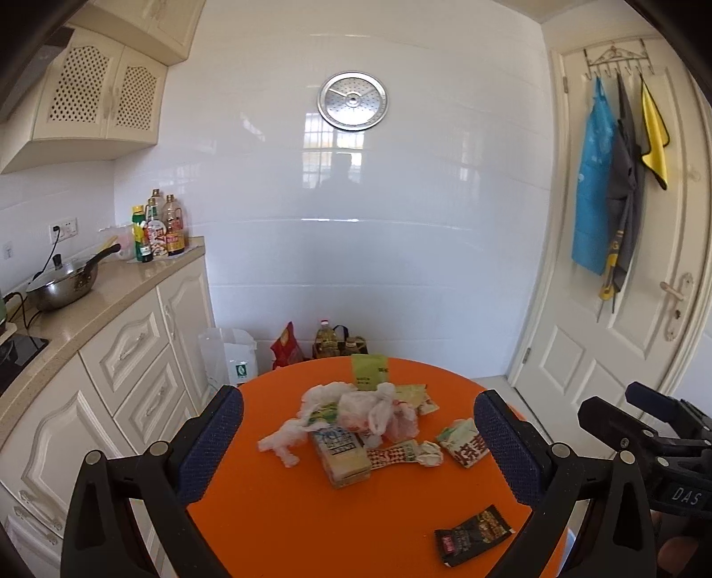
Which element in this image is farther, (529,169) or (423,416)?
(529,169)

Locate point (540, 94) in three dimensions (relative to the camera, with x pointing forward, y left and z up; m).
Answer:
(0.843, -0.925, 1.004)

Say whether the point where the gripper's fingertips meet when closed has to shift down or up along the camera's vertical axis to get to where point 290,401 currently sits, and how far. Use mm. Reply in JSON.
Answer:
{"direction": "down", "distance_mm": 143}

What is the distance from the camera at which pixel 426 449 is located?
357 millimetres

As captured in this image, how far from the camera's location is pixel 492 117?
93.7 cm

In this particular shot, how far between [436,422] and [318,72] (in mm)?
1272

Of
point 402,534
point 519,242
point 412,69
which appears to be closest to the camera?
point 402,534

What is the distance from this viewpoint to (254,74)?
0.851 m

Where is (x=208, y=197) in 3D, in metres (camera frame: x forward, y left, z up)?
(1.071, 0.653, 0.454)

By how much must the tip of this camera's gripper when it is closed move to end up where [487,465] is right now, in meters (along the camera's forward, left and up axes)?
(0.193, -0.200, -0.215)

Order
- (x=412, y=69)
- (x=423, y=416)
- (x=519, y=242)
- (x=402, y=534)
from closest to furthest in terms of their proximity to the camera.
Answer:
1. (x=402, y=534)
2. (x=423, y=416)
3. (x=412, y=69)
4. (x=519, y=242)

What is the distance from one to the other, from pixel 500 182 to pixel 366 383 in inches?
43.91

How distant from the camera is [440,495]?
0.290 metres

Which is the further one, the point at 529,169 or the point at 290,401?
the point at 529,169

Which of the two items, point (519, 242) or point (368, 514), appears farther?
point (519, 242)

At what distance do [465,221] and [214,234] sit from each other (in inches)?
45.19

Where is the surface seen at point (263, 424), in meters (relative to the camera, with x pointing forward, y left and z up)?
(0.397, 0.145, -0.203)

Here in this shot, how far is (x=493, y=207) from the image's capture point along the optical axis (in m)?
1.125

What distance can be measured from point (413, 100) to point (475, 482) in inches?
49.67

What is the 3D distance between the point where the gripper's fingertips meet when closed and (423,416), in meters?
0.352

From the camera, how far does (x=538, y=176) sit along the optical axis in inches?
41.00

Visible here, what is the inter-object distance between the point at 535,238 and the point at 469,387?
1.110m

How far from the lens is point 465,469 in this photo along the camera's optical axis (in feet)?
1.063

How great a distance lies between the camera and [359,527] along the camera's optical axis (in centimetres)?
25.3

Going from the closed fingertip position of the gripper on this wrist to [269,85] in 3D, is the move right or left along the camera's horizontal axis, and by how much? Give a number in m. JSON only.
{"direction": "left", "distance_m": 0.356}

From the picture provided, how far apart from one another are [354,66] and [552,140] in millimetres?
1007

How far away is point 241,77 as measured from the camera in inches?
33.41
